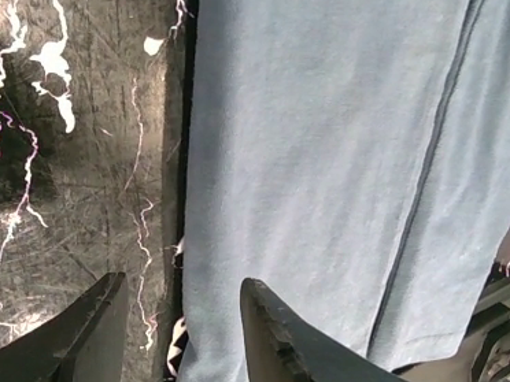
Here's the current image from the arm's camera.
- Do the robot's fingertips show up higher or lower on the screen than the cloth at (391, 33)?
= lower
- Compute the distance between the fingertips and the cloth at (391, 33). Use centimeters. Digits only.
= 13.1
